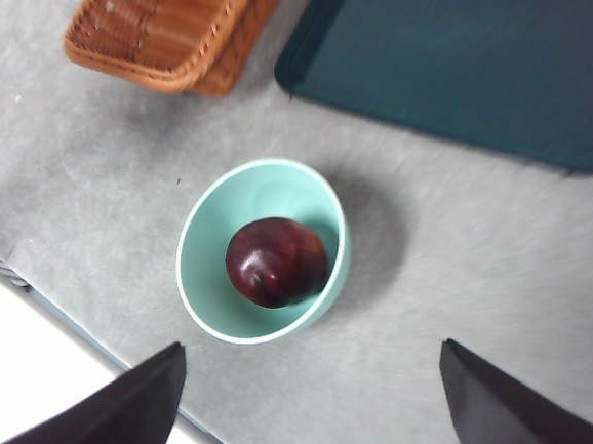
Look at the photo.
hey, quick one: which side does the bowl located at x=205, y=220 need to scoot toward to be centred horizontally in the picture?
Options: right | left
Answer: right
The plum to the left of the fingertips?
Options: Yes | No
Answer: Yes
